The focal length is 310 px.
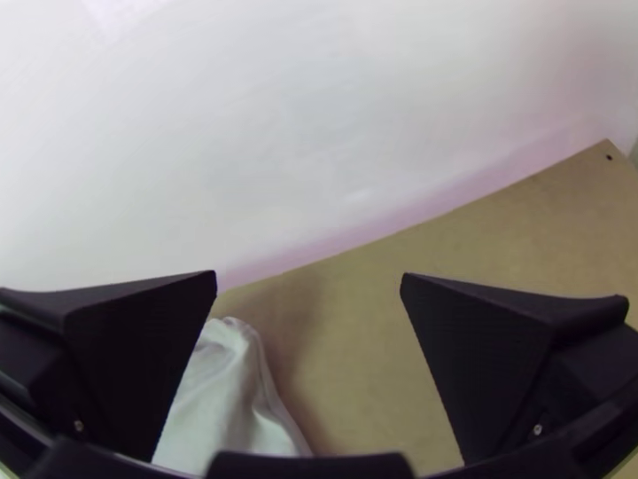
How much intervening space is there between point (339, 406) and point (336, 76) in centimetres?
18.6

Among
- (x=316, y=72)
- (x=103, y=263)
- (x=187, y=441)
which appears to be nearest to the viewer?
(x=316, y=72)

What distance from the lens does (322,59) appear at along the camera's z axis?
0.458 ft

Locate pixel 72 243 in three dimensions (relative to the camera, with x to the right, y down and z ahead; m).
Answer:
(-0.201, 0.011, 0.189)

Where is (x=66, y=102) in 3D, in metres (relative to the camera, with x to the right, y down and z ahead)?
(-0.160, -0.080, 0.127)

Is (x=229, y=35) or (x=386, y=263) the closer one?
(x=229, y=35)

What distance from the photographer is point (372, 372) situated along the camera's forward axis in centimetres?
16.5

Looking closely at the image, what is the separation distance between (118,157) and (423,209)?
21.3 centimetres

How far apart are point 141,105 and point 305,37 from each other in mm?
102

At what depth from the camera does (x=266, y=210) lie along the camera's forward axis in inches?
7.92

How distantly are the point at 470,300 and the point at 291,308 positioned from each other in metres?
0.151

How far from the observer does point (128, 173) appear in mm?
167

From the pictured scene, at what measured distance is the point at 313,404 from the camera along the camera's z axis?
0.165 meters

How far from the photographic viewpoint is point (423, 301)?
9.5 cm

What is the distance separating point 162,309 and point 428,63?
0.567 ft

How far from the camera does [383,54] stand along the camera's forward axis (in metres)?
0.139

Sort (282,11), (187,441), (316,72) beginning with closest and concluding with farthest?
(282,11) < (316,72) < (187,441)

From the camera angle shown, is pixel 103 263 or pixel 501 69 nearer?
pixel 501 69

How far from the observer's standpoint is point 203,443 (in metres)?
0.166

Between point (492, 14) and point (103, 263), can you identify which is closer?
point (492, 14)

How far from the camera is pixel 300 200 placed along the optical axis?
0.200m

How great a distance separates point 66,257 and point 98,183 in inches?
3.70

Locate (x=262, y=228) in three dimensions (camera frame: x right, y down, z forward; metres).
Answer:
(-0.040, -0.008, 0.213)
